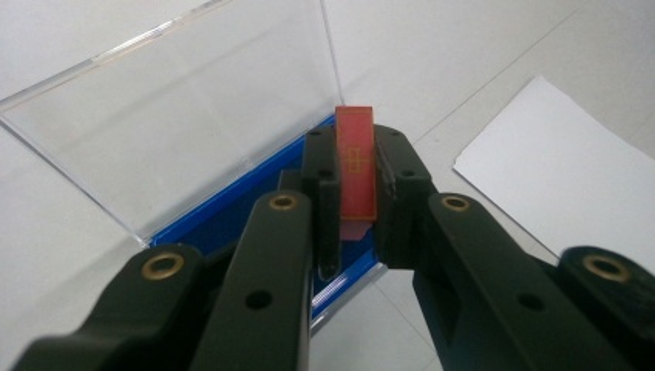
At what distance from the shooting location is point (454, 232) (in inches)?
2.74

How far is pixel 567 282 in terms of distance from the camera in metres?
0.063

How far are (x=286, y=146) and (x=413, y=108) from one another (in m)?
0.094

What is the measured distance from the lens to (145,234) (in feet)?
0.612

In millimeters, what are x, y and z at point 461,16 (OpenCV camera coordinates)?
(107, -134, 264)

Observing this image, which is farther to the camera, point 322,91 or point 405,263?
point 322,91

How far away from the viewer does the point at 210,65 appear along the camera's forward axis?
0.235m

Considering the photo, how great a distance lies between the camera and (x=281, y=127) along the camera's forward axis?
21.8 cm

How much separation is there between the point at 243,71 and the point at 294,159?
3.41 inches

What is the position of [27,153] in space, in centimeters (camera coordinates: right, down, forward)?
(-18.3, -1.9, 20.3)

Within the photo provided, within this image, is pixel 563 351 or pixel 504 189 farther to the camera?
pixel 504 189

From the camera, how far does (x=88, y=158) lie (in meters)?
0.203

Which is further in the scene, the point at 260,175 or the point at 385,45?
the point at 385,45

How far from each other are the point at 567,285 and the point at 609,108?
0.782ft

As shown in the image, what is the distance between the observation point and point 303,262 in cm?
6.2

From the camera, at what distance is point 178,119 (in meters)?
0.217

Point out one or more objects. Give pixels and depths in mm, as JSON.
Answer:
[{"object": "small red card", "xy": [356, 166], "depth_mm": 104}]
